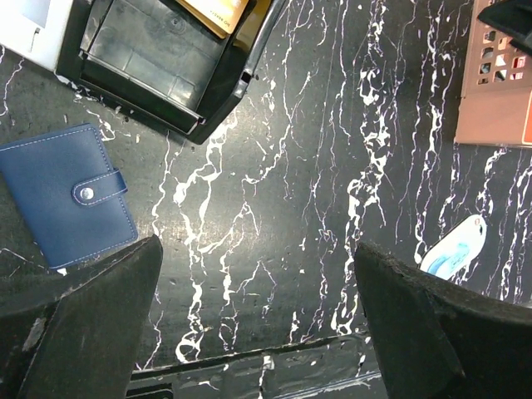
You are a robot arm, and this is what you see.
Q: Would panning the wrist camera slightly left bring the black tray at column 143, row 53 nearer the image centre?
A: yes
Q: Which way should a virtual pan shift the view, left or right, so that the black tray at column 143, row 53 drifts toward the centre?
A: left
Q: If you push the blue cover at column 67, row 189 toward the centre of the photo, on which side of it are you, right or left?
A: left
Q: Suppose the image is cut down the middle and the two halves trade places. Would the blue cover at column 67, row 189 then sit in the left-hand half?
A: no
